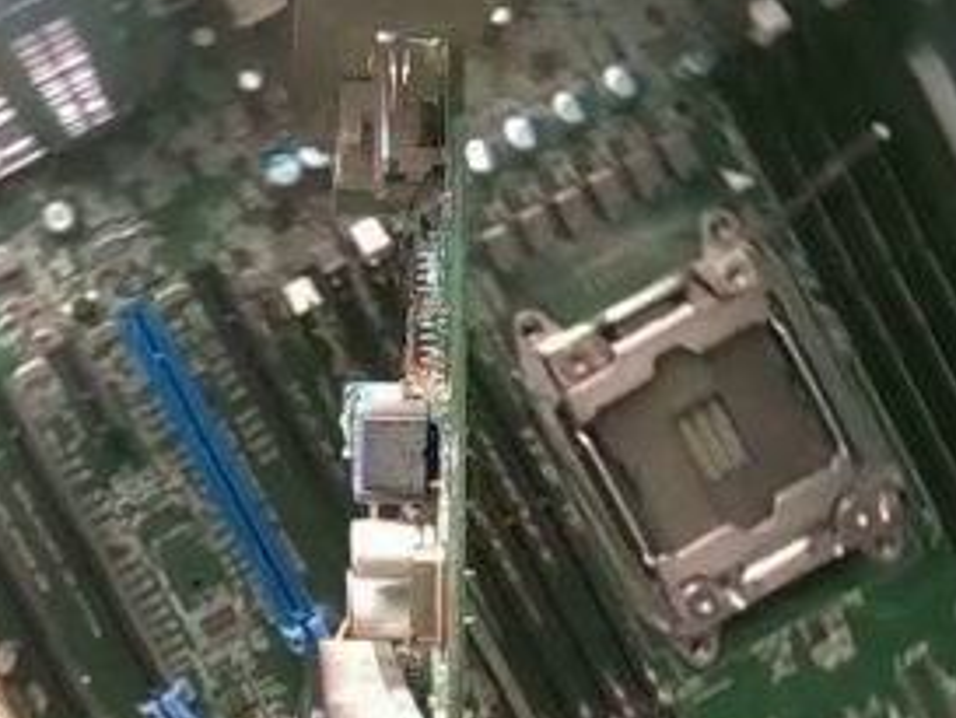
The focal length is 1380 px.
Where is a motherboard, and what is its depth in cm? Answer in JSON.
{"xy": [831, 642], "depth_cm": 36.1}
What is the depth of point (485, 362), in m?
0.35
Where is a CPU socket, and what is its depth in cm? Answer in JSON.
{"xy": [691, 401], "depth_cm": 35.5}
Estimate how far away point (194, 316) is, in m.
0.35
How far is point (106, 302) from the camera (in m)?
0.35
